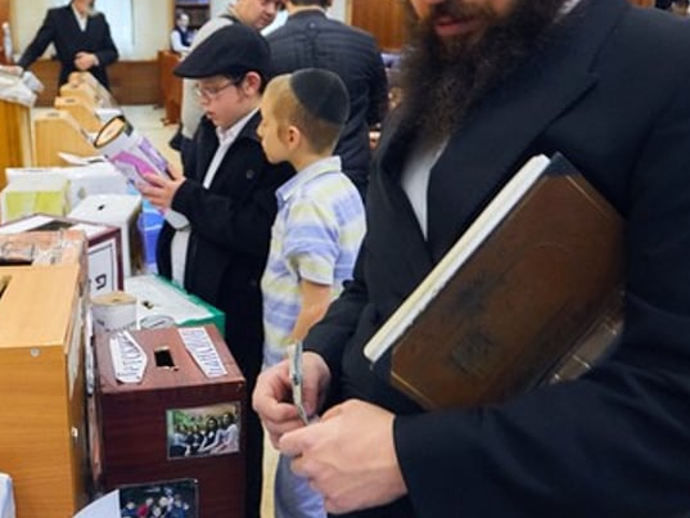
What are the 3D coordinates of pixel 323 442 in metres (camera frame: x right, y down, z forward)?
(-0.03, 0.18, 0.73)

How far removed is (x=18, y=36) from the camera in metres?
11.1

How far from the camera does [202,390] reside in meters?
1.27

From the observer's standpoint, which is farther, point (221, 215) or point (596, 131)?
point (221, 215)

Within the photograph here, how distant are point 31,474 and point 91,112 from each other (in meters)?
2.54

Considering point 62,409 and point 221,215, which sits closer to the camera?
point 62,409

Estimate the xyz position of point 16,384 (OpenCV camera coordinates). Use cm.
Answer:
(-48, 19, 100)

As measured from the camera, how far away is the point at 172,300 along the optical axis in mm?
1882

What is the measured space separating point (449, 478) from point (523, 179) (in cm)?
27

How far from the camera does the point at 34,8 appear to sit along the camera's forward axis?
1102 cm

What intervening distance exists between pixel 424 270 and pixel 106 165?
88.6 inches

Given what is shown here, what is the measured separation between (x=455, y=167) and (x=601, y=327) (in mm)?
191

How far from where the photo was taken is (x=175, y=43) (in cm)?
1111

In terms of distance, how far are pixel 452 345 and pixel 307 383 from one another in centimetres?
32

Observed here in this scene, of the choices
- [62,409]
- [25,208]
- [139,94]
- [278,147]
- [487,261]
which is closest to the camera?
[487,261]

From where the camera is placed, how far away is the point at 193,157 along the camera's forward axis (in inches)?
89.8

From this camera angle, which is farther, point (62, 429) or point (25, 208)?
point (25, 208)

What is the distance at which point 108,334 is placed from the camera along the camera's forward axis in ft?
4.85

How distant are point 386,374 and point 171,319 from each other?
3.75 ft

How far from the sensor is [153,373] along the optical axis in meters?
1.31

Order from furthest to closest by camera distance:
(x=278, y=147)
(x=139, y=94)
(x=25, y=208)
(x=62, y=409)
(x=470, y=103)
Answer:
(x=139, y=94) → (x=25, y=208) → (x=278, y=147) → (x=62, y=409) → (x=470, y=103)

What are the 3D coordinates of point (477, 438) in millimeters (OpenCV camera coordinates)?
(107, 155, 678)

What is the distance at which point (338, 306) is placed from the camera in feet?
3.51
